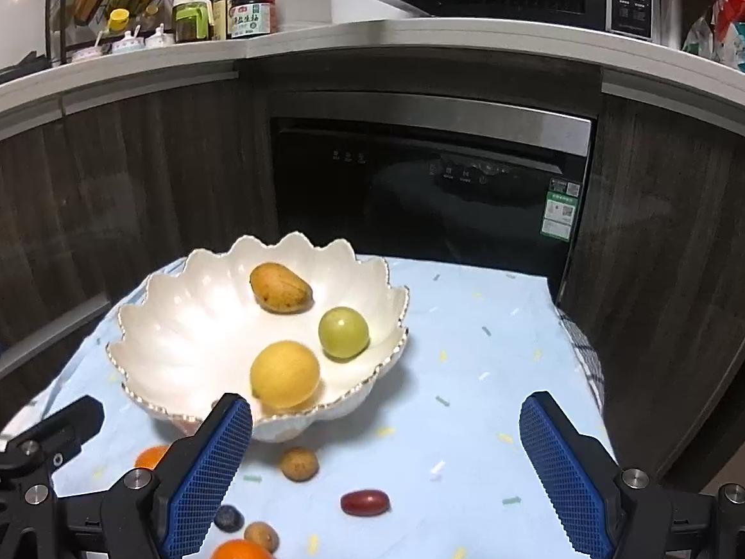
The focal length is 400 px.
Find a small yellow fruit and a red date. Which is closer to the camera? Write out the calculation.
Small yellow fruit: at (284, 371), depth: about 29.1 cm
Red date: at (366, 502), depth: about 23.8 cm
Comparison: 23.8 < 29.1
Closer: red date
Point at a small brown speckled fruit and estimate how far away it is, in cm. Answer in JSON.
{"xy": [299, 464], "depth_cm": 25.8}
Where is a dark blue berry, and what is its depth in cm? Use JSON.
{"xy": [227, 519], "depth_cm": 22.1}
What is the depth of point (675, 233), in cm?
41.5
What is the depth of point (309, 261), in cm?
45.4
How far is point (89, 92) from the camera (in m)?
0.421
